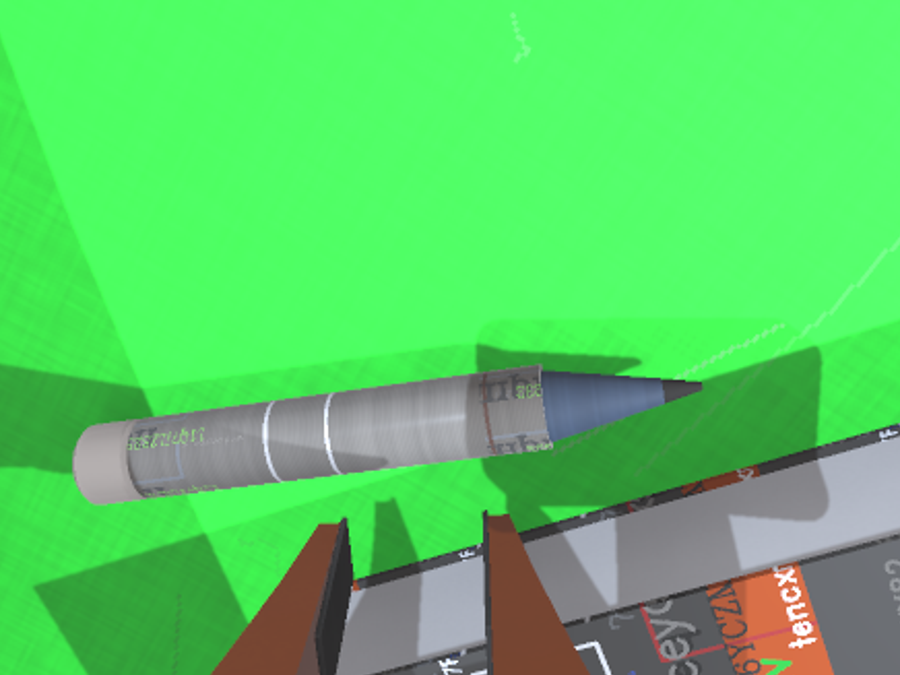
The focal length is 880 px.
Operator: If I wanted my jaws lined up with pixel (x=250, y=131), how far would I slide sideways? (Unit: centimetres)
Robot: left: 2.2 centimetres
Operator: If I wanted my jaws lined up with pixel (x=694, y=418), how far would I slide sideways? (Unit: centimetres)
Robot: right: 4.0 centimetres
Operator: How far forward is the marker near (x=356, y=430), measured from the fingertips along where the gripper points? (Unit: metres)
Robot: around 0.012 metres
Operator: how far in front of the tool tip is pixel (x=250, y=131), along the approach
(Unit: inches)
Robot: around 1.0 inches
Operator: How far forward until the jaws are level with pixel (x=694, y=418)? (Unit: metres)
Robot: around 0.019 metres
